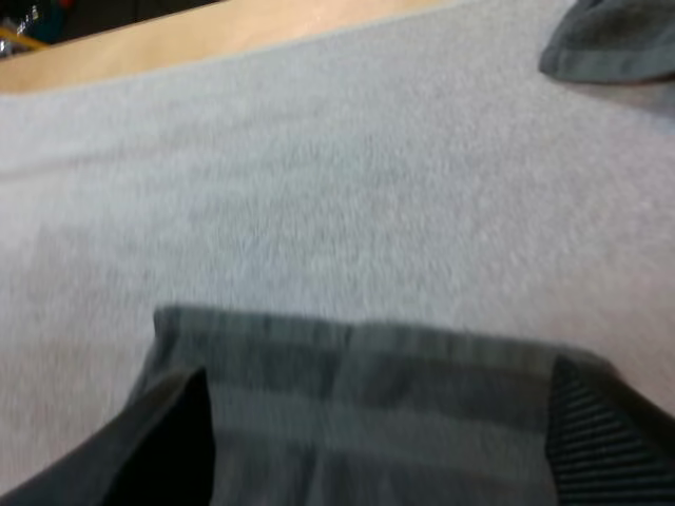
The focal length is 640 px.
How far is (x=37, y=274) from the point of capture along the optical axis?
508 mm

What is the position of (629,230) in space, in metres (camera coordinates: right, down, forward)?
(0.149, -0.017, 0.340)

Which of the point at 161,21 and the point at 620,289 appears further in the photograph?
the point at 161,21

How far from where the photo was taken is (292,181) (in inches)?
17.43

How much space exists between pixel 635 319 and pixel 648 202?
6.5 centimetres

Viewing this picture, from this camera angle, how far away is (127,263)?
18.65 inches

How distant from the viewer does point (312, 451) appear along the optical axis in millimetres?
358

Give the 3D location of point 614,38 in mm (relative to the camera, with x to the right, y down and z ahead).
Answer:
(143, -119, 344)

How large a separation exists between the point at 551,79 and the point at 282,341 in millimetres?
225

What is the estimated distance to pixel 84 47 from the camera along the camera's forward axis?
1.998ft

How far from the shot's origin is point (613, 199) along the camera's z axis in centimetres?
34.9

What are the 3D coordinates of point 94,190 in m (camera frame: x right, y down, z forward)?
(-0.202, -0.058, 0.521)

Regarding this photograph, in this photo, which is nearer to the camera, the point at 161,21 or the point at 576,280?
the point at 576,280

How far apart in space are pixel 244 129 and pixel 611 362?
0.302m

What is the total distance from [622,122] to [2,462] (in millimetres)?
454

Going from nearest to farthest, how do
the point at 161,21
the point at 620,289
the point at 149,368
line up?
the point at 620,289, the point at 149,368, the point at 161,21

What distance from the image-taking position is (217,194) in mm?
465

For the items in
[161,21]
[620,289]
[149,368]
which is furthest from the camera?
[161,21]

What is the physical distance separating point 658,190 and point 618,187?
0.065ft

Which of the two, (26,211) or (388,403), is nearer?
(388,403)

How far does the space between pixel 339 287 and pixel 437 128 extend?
121mm

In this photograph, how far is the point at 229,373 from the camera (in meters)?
0.396

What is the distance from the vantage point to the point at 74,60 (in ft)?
1.992
